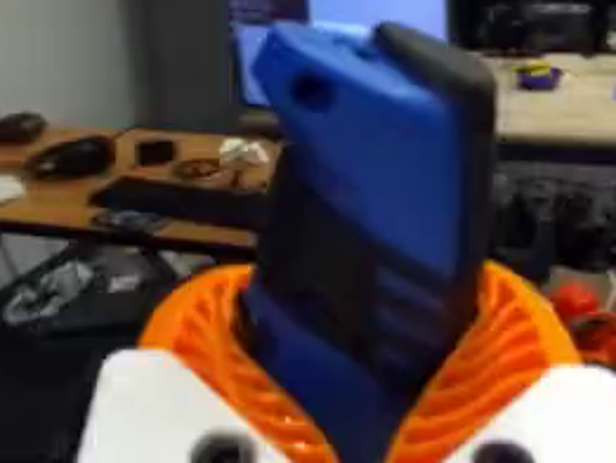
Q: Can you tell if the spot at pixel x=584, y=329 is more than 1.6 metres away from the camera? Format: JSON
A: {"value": false}
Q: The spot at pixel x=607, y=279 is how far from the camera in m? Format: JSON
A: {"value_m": 1.32}
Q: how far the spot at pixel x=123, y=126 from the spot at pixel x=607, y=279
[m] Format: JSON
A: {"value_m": 2.71}
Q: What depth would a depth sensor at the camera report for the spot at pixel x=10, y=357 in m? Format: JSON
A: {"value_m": 1.90}
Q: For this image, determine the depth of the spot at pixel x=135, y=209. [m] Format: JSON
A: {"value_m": 1.79}
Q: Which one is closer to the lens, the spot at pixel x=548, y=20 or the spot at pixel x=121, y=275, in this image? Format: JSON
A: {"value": "spot at pixel x=121, y=275"}
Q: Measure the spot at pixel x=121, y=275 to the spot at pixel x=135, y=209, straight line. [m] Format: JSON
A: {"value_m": 1.39}
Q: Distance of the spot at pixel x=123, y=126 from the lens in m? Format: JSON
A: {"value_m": 3.67}
